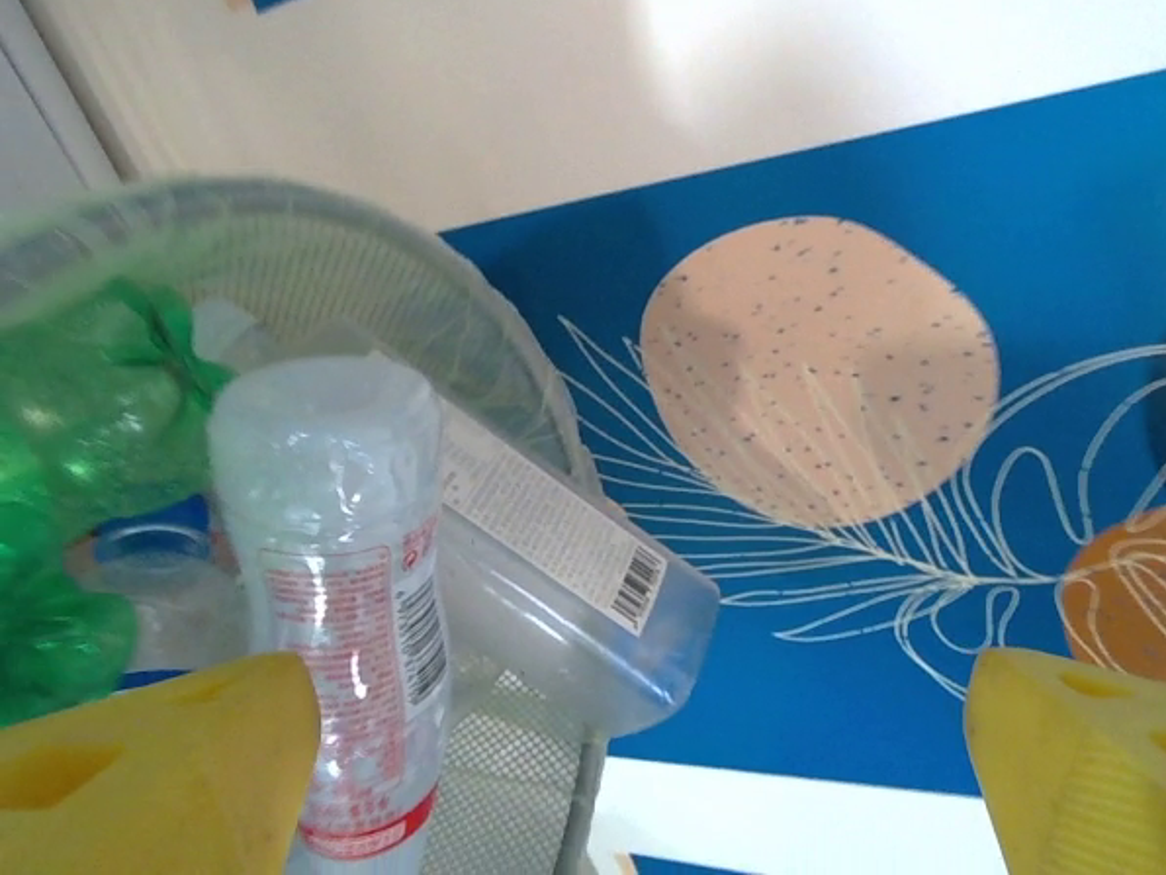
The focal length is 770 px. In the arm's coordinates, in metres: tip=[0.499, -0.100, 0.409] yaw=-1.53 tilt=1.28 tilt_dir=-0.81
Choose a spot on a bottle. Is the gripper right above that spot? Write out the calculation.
Bottle: pixel (323, 443)
Where the gripper would land: (3, 658)
Offset right in the picture ~ 0.039 m
Offset up in the picture ~ 0.044 m
Picture right, in the arm's axes = (cos(yaw), sin(yaw)) = (cos(-1.53), sin(-1.53)) = (0.041, -0.999)
Picture up, in the arm's axes = (-sin(yaw), cos(yaw)) = (0.999, 0.041)
Move = offset right * picture right + offset up * picture up = 0.039 * (0.041, -0.999) + 0.044 * (0.999, 0.041) = (0.046, -0.037) m
Goal = tip + move = (0.499, -0.100) + (0.046, -0.037) = (0.545, -0.137) m
Length of the move = sqrt(0.046**2 + (-0.037)**2) = 0.059 m
Lined up (within 0.02 m)? 0.059 >= 0.02, so no
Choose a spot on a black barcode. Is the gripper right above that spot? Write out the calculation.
Black barcode: pixel (423, 654)
Where the gripper would land: (3, 658)
Offset right in the picture ~ 0.090 m
Offset up in the picture ~ -0.005 m
Picture right, in the arm's axes = (cos(yaw), sin(yaw)) = (cos(-1.53), sin(-1.53)) = (0.041, -0.999)
Picture up, in the arm's axes = (-sin(yaw), cos(yaw)) = (0.999, 0.041)
Move = offset right * picture right + offset up * picture up = 0.090 * (0.041, -0.999) + (-0.005) * (0.999, 0.041) = (-0.001, -0.090) m
Goal = tip + move = (0.499, -0.100) + (-0.001, -0.090) = (0.498, -0.190) m
Length of the move = sqrt((-0.001)**2 + (-0.090)**2) = 0.090 m
Lined up (within 0.02 m)? 0.090 >= 0.02, so no
